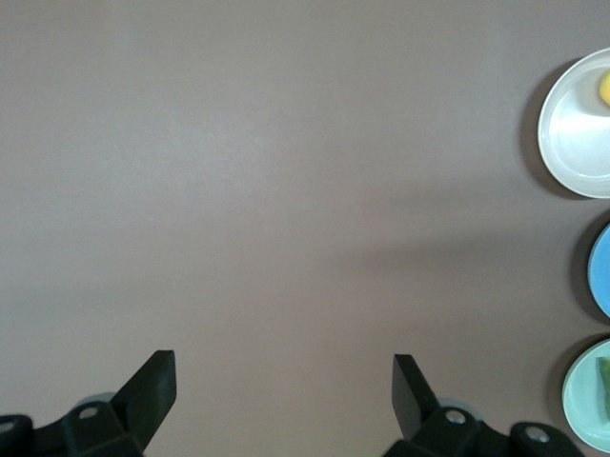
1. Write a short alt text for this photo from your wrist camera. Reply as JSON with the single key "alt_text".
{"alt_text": "Dark gripper fingers over a plain greyish surface, with white, blue and pale green dishes partly in view at the right edge."}
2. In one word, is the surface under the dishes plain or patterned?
Plain
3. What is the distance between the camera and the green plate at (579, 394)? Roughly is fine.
about 57 cm
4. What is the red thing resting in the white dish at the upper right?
It's yellow, not red, and only partly visible.
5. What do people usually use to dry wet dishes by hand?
A dish towel
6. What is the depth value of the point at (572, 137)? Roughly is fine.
about 51 cm
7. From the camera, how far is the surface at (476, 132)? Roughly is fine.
about 52 cm
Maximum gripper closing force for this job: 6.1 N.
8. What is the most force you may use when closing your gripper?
I may use at most 6.1 N when closing my gripper.
